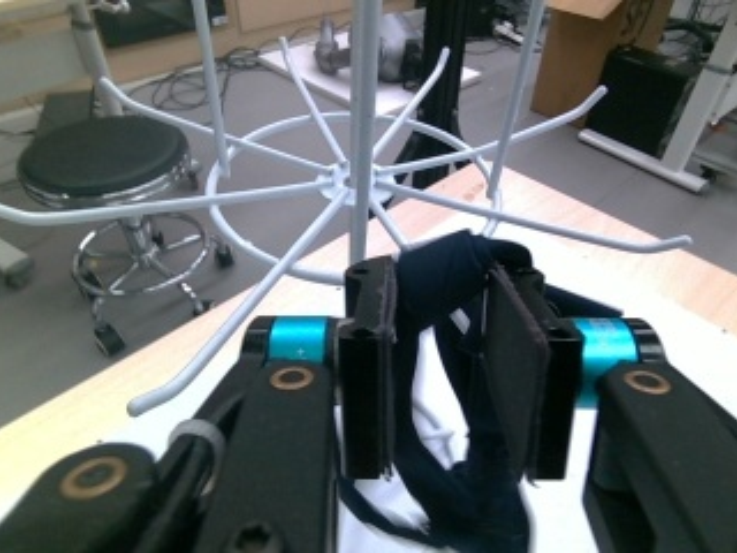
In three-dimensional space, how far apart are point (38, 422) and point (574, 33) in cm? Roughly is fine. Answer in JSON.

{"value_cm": 213}

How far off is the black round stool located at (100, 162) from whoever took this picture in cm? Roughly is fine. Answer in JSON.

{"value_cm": 100}

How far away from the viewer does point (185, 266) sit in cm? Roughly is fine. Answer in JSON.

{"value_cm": 136}

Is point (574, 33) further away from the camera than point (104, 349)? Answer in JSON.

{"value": true}

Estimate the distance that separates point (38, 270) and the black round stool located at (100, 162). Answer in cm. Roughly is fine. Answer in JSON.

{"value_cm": 56}

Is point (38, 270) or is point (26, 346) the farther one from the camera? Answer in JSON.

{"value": "point (38, 270)"}

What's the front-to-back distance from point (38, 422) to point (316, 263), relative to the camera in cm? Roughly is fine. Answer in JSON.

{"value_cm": 13}

